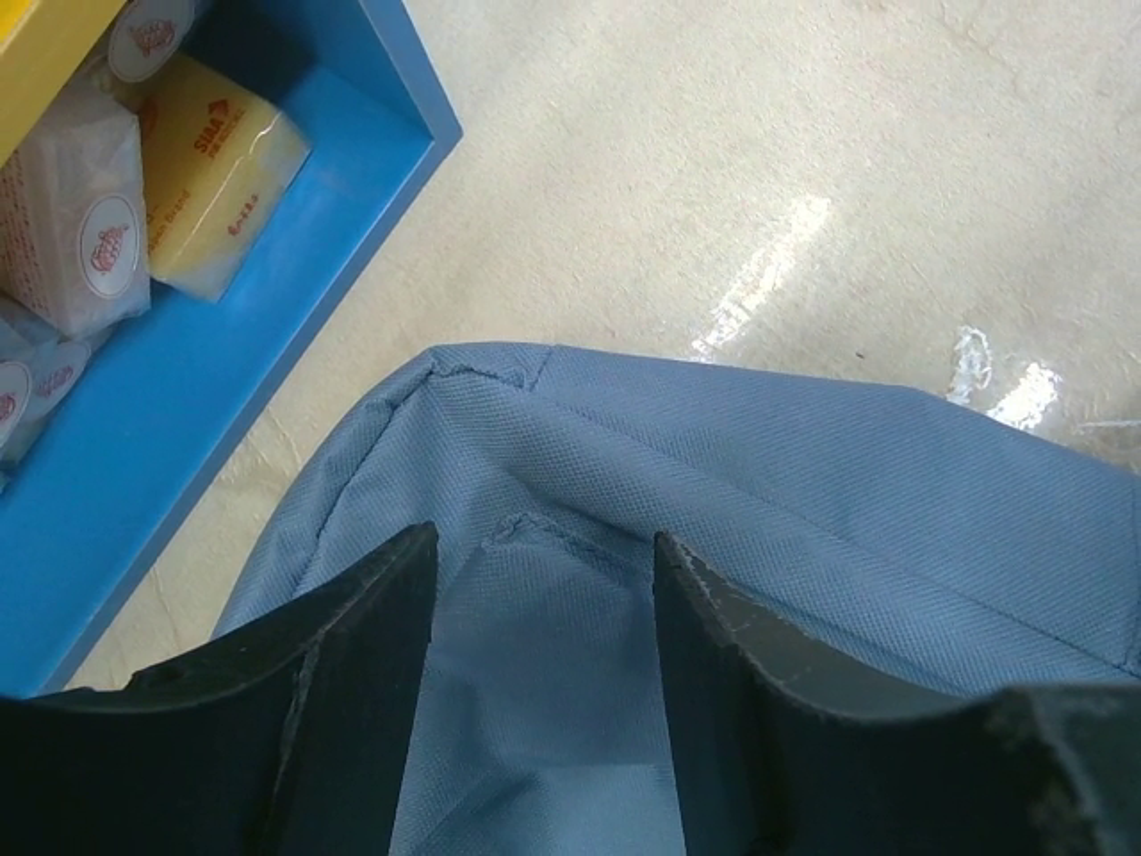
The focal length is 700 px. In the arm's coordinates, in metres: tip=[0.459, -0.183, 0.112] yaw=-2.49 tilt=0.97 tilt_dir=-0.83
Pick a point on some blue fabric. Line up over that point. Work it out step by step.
Blue fabric: pixel (936, 543)
Where the gripper would land: (548, 547)
Offset right in the image ≈ 0.088 m
Offset up in the image ≈ 0.002 m
Image right, in the arm's axes = (cos(yaw), sin(yaw)) = (cos(-2.49), sin(-2.49)) = (-0.795, -0.606)
Image up, in the arm's axes = (-sin(yaw), cos(yaw)) = (0.606, -0.795)
Move = offset right * image right + offset up * image up = 0.088 * (-0.795, -0.606) + 0.002 * (0.606, -0.795) = (-0.069, -0.055) m
Target = tip + move = (0.459, -0.183) + (-0.069, -0.055) = (0.390, -0.238) m
Distance to move = sqrt((-0.069)^2 + (-0.055)^2) = 0.088 m
Lined up to begin with (within 0.02 m)? 0.088 >= 0.02, so no
